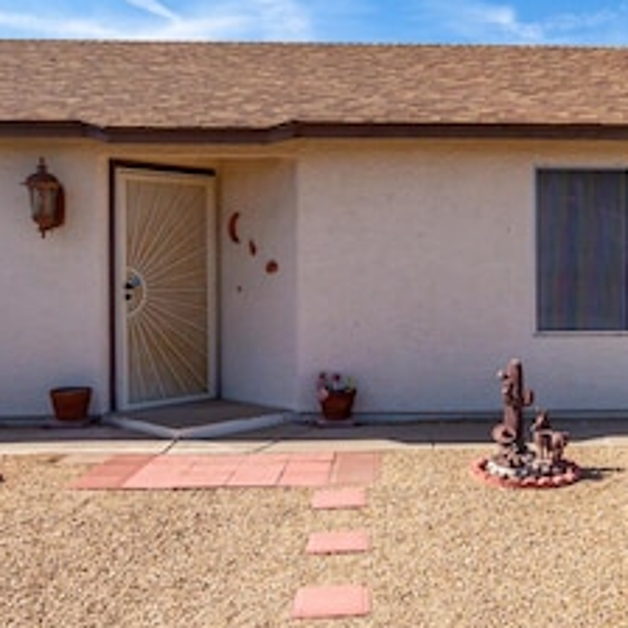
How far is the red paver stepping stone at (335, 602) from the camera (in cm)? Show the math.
Edges: (292, 603), (370, 602)
True size ≈ 39.8 cm
Size in pixels = √((370 - 292)² + (603 - 602)²) = 78 px
Focal length ≈ 750 px
Distance from the camera = focal length · true size / size in pixels = 750 · 39.8 / 78 = 382.7 cm
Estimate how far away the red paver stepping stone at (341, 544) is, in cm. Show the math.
Edges: (306, 545), (370, 540)
True size ≈ 39.2 cm
Size in pixels = √((370 - 306)² + (545 - 540)²) = 64 px
Distance from the camera = focal length · true size / size in pixels = 750 · 39.2 / 64 = 459.4 cm
